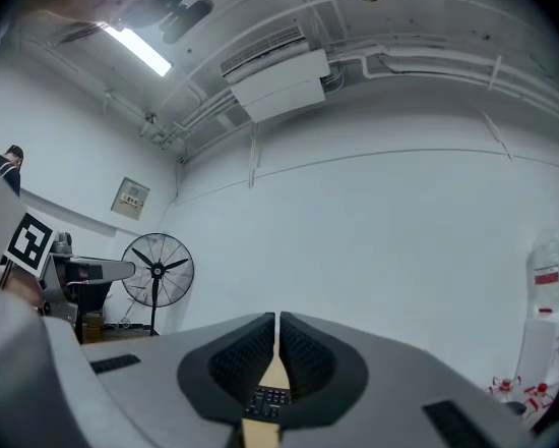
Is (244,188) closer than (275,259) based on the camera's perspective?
No

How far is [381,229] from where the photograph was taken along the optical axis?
885mm

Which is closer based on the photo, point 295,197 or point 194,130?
point 295,197

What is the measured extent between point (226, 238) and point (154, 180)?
1.887 metres

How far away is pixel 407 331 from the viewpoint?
599 millimetres

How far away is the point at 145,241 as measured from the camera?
126.0 centimetres

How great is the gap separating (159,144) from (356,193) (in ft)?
9.979

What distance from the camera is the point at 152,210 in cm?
206.7

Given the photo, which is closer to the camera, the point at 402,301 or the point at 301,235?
the point at 402,301

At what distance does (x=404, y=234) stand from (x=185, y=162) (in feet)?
10.823

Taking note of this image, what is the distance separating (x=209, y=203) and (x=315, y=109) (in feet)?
5.669

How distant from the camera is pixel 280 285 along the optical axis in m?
1.048

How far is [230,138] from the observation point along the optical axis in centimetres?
212.0

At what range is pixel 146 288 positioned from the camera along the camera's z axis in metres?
1.215

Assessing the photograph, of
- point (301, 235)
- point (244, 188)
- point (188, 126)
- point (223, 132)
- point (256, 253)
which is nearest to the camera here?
point (301, 235)

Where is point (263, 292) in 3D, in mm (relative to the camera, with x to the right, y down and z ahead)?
(-118, 515, 1079)

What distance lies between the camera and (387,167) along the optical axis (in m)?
1.005

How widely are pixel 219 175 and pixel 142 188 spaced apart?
1.353 metres

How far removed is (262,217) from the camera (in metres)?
1.343

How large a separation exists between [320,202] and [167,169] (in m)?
2.675

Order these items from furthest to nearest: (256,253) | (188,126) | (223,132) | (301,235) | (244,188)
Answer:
1. (223,132)
2. (188,126)
3. (244,188)
4. (256,253)
5. (301,235)

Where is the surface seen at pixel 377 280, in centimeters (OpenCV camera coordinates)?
(58.9, 32.7, 79.1)

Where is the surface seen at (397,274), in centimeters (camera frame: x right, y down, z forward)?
(70.3, 28.4, 74.9)
